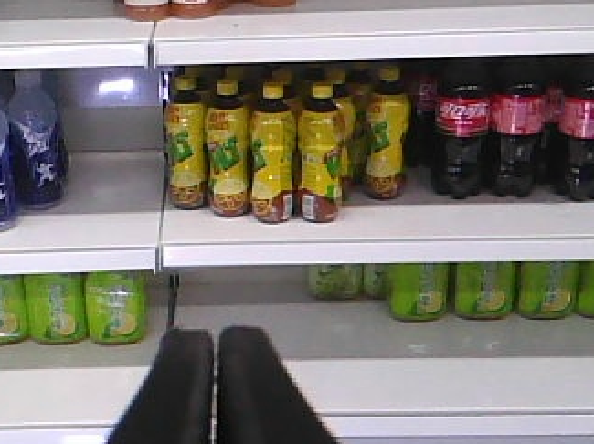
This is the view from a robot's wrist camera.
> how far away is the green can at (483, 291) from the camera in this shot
148.6 cm from the camera.
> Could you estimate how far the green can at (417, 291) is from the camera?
Maybe 149.3 cm.
